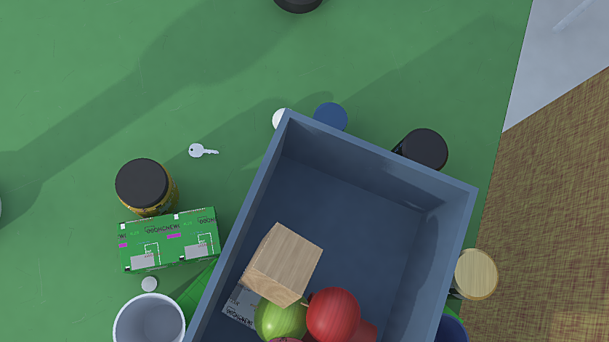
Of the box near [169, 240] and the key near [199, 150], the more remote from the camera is the key.
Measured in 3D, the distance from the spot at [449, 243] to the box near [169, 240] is 359mm.
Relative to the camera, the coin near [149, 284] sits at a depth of 678mm.
